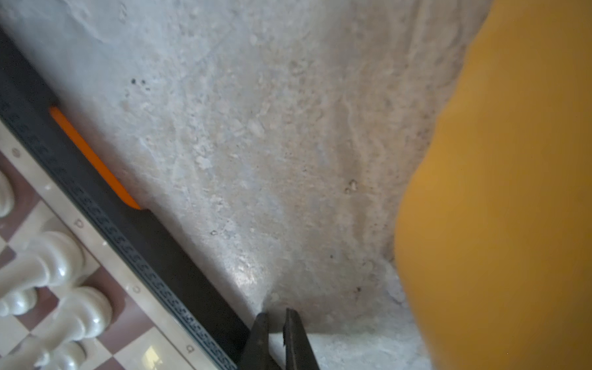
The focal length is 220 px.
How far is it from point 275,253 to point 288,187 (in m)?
0.03

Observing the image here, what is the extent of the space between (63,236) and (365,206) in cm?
13.0

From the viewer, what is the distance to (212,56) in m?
0.07

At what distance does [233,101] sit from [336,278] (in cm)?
7.3

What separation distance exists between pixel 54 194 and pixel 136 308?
6.0 centimetres

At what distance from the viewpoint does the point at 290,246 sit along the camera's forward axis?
86 millimetres

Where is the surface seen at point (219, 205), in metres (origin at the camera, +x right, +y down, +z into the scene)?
(-0.031, 0.008, 0.085)

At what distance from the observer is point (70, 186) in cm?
7.9

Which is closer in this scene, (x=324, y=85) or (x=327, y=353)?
(x=324, y=85)

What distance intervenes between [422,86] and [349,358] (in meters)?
0.10

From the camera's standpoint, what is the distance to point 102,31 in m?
0.07

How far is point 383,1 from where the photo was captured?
68 mm

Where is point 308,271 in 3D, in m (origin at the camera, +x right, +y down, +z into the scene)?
(0.004, 0.033, 0.087)

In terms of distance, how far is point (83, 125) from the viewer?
82 mm

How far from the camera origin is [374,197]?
0.08 metres

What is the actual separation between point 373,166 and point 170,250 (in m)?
0.09

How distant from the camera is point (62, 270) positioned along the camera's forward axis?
88 mm

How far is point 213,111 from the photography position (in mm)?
78

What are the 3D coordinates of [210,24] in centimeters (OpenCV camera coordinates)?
(-2.8, -4.8, 7.2)
